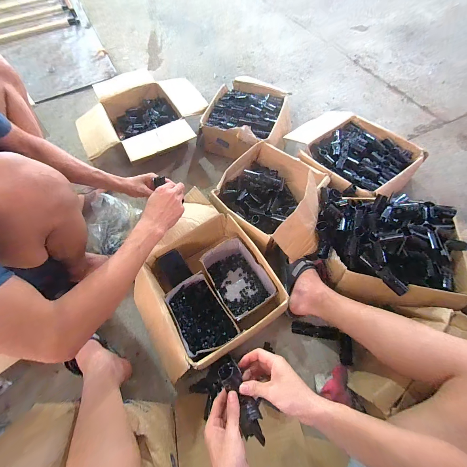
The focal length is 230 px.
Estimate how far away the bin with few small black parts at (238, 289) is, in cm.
68.3
